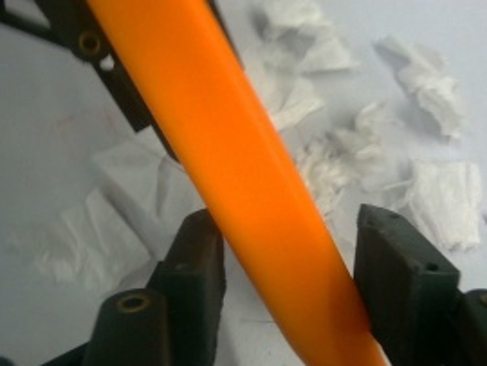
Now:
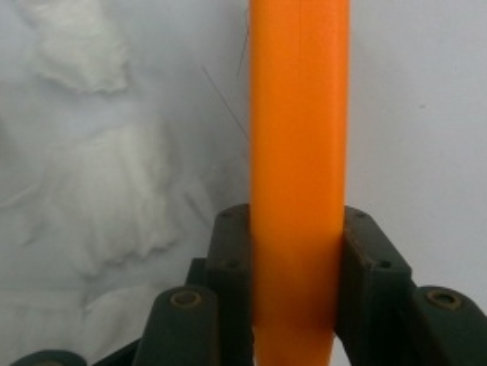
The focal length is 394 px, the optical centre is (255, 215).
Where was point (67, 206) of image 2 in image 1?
[417, 200]
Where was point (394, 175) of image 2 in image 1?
out of view
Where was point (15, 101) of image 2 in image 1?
[385, 127]
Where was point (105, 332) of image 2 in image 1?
hidden
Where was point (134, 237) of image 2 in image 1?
[457, 232]
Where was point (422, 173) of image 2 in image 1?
out of view
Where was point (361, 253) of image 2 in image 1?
on the gripper
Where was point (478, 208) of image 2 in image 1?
out of view
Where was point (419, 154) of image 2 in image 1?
out of view
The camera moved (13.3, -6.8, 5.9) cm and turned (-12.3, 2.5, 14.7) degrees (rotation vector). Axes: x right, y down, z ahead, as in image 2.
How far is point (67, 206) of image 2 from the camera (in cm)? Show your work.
Match in image 1: (417, 200)
Lens distortion: small
Corrected for the turn = (417, 200) rotated by (12.3, -2.5, -14.7) degrees = (384, 75)
Disparity in x = 384 - 67 = 317 px
Pixels from centre = 384 - 255 = 129 px
Depth = (focal length * move right - pixels from centre * move ahead) / disparity = (394 * 13.3 - 129 * 5.9) / 317 = (5240.2 - 761.1) / 317 = 4479.1 / 317 = 14.1 cm
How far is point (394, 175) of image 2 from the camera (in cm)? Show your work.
Match in image 1: out of view, so can't triangulate
Depth ~ 17.1 cm
